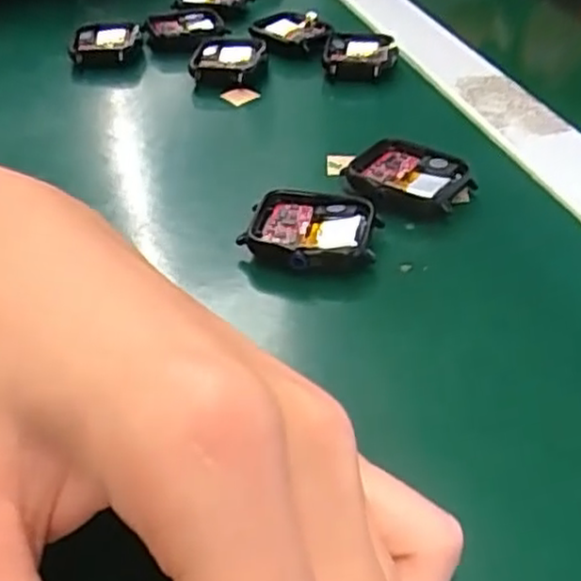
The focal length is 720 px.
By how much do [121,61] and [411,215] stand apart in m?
0.203

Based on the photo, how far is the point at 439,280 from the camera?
10.00 inches

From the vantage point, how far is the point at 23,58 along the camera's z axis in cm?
39.9

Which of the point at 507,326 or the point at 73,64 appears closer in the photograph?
the point at 507,326

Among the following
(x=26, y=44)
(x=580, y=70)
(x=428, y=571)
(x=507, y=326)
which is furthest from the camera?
(x=580, y=70)

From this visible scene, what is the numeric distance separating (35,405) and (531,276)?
0.185 metres

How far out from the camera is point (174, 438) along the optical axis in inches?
4.15

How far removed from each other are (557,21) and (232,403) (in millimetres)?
1519

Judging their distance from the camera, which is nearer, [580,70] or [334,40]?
[334,40]

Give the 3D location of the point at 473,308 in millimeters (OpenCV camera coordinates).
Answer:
(61, 6, 242)

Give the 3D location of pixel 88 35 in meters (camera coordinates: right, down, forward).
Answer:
(-0.115, -0.146, 0.406)

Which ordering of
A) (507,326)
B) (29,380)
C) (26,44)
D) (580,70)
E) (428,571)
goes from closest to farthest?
(29,380) → (428,571) → (507,326) → (26,44) → (580,70)

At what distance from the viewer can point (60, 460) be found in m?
0.123

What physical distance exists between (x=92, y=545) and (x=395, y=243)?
6.10 inches

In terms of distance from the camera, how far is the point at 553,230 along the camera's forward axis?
27.4 cm

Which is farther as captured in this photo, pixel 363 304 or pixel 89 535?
pixel 363 304

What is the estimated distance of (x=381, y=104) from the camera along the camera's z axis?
378 millimetres

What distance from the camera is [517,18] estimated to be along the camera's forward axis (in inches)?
57.19

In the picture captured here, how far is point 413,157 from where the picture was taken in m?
0.297

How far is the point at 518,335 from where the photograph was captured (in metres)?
0.234

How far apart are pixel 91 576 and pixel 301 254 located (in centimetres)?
12.5

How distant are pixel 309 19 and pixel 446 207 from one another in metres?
0.197

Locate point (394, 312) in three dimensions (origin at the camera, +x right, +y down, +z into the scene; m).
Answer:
(0.035, 0.007, 0.245)
